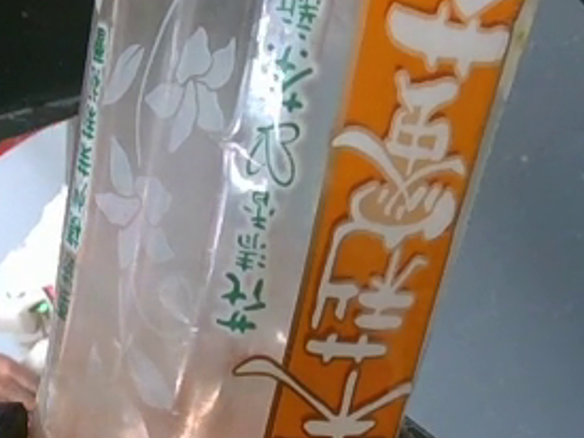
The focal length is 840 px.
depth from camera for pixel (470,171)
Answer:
10 centimeters
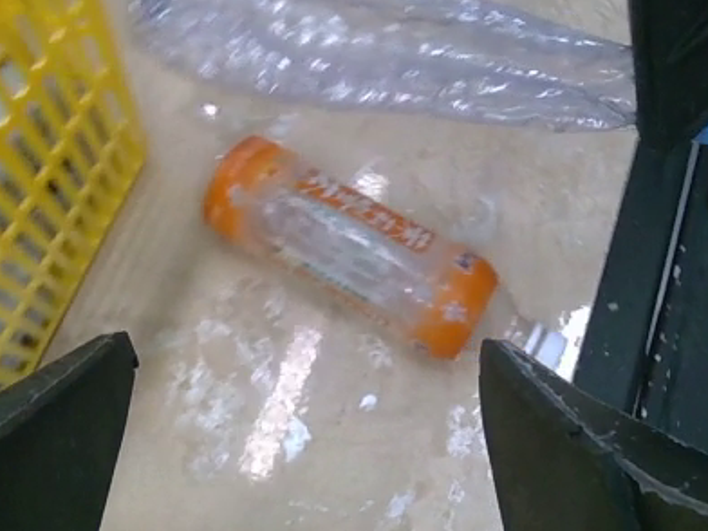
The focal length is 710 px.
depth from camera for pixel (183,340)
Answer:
43 centimeters
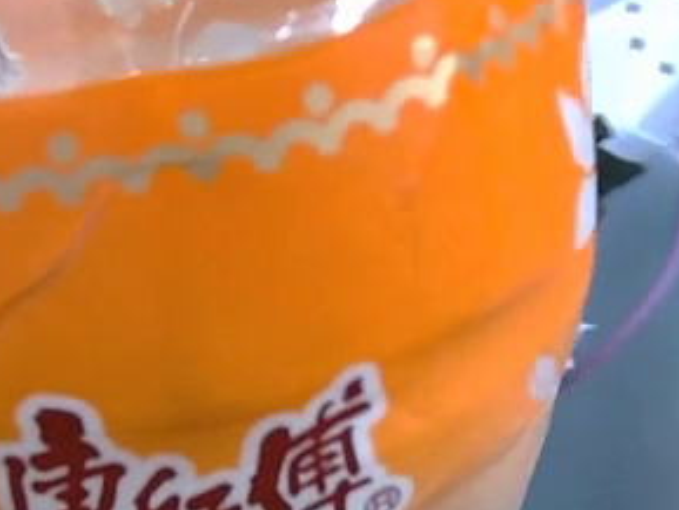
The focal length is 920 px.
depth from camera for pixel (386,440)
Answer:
5 centimeters
